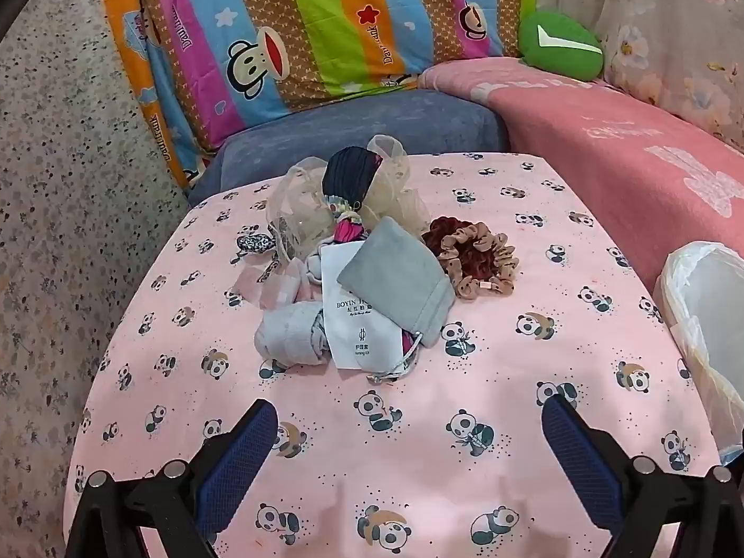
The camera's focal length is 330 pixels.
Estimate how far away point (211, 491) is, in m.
0.060
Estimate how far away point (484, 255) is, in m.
0.298
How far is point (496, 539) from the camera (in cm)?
16.2
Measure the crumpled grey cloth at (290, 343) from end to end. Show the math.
Real span ≈ 4.9 cm
Edge pixels: (285, 305), (294, 365)
Span in the image = √((294 − 285)² + (365 − 305)²) = 61 px
